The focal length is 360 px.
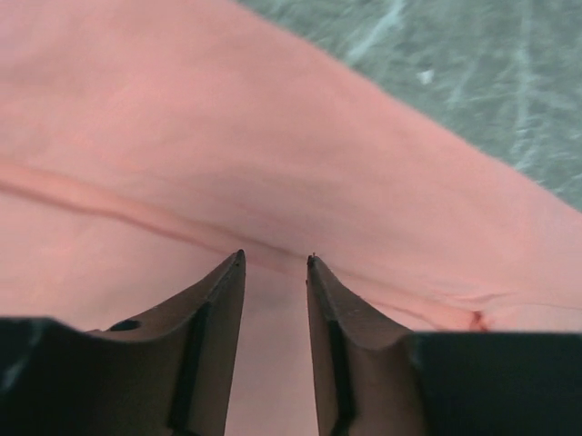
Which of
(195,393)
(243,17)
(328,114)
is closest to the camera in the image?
(195,393)

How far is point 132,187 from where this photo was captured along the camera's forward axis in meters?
0.166

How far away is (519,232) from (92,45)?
0.301 metres

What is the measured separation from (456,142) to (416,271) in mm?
91

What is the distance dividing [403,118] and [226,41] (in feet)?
0.372

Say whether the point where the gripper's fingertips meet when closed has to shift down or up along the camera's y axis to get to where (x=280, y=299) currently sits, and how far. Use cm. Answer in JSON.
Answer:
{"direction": "down", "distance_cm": 2.7}

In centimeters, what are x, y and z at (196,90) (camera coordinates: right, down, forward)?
(-4.5, -6.3, 17.2)

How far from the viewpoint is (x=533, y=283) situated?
0.285 m

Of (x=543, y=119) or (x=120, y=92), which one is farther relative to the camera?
(x=543, y=119)

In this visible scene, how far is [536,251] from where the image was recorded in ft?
0.924

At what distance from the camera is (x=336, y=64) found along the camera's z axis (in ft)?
0.648

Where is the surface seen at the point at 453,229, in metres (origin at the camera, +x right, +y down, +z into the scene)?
(0.113, 0.006, 0.245)

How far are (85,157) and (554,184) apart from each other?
1.070ft

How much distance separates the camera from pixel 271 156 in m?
0.190

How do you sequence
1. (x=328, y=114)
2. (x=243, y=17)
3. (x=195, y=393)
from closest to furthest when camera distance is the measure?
(x=195, y=393) < (x=243, y=17) < (x=328, y=114)

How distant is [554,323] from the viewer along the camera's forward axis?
0.302 metres

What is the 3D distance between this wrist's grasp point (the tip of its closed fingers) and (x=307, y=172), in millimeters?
69

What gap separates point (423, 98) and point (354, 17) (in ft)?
0.214

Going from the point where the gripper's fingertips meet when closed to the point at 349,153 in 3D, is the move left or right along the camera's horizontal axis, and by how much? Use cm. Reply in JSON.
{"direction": "right", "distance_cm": 4.1}

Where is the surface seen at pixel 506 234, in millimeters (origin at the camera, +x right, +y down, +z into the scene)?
(164, 11, 266)

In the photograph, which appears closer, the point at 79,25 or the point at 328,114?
the point at 79,25

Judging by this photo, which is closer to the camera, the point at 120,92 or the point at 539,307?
the point at 120,92

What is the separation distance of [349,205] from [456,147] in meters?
0.090

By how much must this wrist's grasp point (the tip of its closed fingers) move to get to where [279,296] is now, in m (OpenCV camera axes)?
(0.000, 0.026, 0.053)

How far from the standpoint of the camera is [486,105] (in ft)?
0.798

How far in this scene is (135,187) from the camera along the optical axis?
0.547 feet

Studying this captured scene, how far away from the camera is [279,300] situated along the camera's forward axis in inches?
7.96
